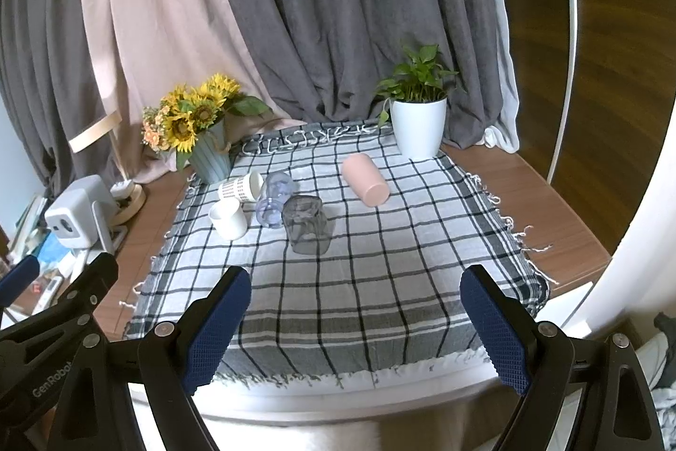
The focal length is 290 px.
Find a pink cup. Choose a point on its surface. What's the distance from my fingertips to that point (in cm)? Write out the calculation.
Where the fingertips would meet: pixel (356, 268), depth ≈ 12.9 cm
Pink cup: pixel (365, 180), depth ≈ 56.5 cm
Ahead = object depth - fingertip depth = 56.5 - 12.9 = 43.6 cm
Right of the fingertips ≈ 2.1 cm
Down from the fingertips ≈ -5.3 cm
Distance = sqrt(ahead^2 + right^2 + down^2) = sqrt(43.6^2 + 2.1^2 + (-5.3)^2) = 44.0 cm
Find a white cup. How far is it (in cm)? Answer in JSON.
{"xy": [229, 221], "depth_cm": 50.8}
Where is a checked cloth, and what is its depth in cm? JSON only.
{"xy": [375, 289], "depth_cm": 42.0}
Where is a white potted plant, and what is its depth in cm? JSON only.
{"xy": [418, 132], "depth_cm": 65.7}
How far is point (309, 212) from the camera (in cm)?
45.4
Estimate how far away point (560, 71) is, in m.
0.45
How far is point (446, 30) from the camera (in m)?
0.62
